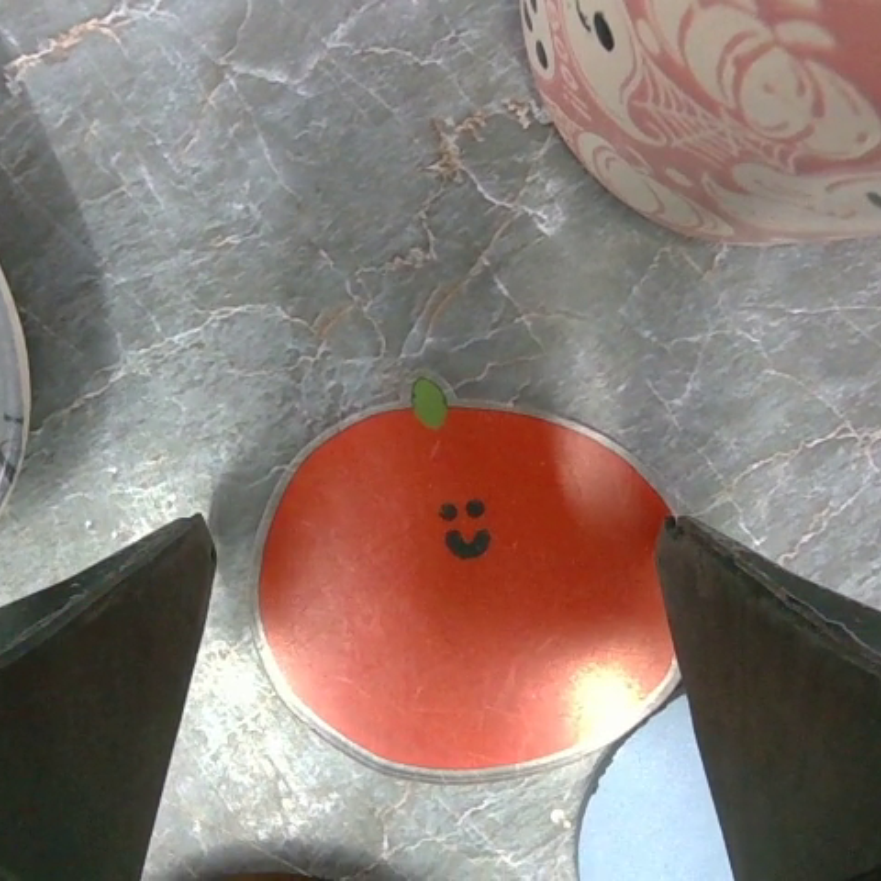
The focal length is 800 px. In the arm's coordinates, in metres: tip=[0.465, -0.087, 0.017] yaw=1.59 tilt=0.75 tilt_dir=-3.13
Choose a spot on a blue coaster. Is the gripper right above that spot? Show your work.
Blue coaster: at (648, 817)
Spot straight below the gripper: (432, 524)
Error right in the image: about 0.046 m
Error up in the image: about -0.065 m
Image right, in the arm's axes = (cos(yaw), sin(yaw)) = (cos(1.59), sin(1.59)) = (-0.019, 1.000)
Image up, in the arm's axes = (-sin(yaw), cos(yaw)) = (-1.000, -0.019)
Move = error right * image right + error up * image up = 0.046 * (-0.019, 1.000) + (-0.065) * (-1.000, -0.019) = (0.064, 0.047) m
Goal = tip + move = (0.465, -0.087) + (0.064, 0.047) = (0.529, -0.040) m
Distance to move = sqrt(0.064^2 + 0.047^2) = 0.079 m
Lined up (within 0.02 m)? 0.079 >= 0.02, so no
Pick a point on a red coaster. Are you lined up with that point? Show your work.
Red coaster: at (456, 606)
Spot straight below the gripper: (432, 524)
Error right in the image: about 0.005 m
Error up in the image: about -0.017 m
Image right, in the arm's axes = (cos(yaw), sin(yaw)) = (cos(1.59), sin(1.59)) = (-0.019, 1.000)
Image up, in the arm's axes = (-sin(yaw), cos(yaw)) = (-1.000, -0.019)
Move = error right * image right + error up * image up = 0.005 * (-0.019, 1.000) + (-0.017) * (-1.000, -0.019) = (0.017, 0.005) m
Goal = tip + move = (0.465, -0.087) + (0.017, 0.005) = (0.482, -0.082) m
Distance to move = sqrt(0.017^2 + 0.005^2) = 0.018 m
Lined up (within 0.02 m)? 0.018 < 0.02, so yes
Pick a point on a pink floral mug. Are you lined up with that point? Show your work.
Pink floral mug: at (876, 94)
Spot straight below the gripper: (432, 524)
Error right in the image: about 0.034 m
Error up in the image: about 0.054 m
Image right, in the arm's axes = (cos(yaw), sin(yaw)) = (cos(1.59), sin(1.59)) = (-0.019, 1.000)
Image up, in the arm's axes = (-sin(yaw), cos(yaw)) = (-1.000, -0.019)
Move = error right * image right + error up * image up = 0.034 * (-0.019, 1.000) + 0.054 * (-1.000, -0.019) = (-0.055, 0.033) m
Goal = tip + move = (0.465, -0.087) + (-0.055, 0.033) = (0.410, -0.054) m
Distance to move = sqrt((-0.055)^2 + 0.033^2) = 0.064 m
Lined up (within 0.02 m)? 0.064 >= 0.02, so no
